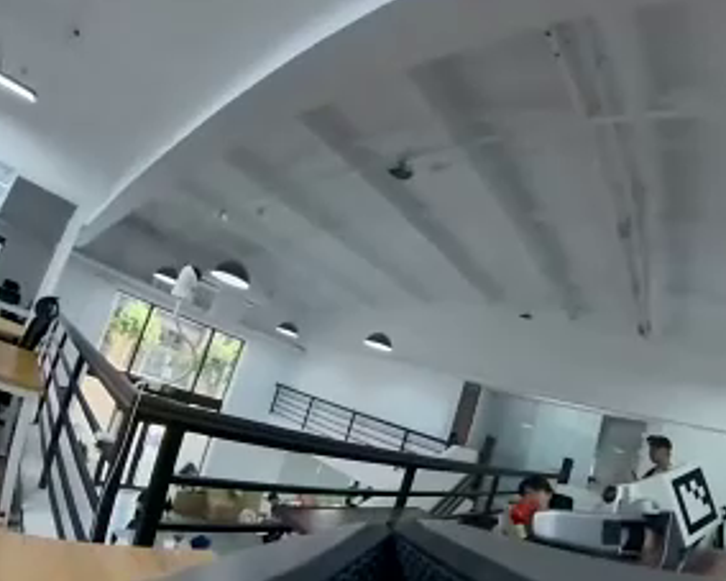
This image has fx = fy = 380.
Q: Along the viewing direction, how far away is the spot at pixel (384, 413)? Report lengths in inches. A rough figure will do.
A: 268 inches
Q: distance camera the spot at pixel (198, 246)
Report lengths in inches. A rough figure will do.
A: 310 inches
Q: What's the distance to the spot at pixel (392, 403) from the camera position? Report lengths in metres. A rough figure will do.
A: 6.86 metres
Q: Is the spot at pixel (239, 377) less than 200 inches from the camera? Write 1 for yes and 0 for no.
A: 0
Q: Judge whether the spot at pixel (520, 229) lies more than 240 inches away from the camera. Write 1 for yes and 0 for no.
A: 0
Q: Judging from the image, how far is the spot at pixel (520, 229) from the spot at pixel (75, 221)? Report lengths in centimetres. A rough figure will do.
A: 547 centimetres
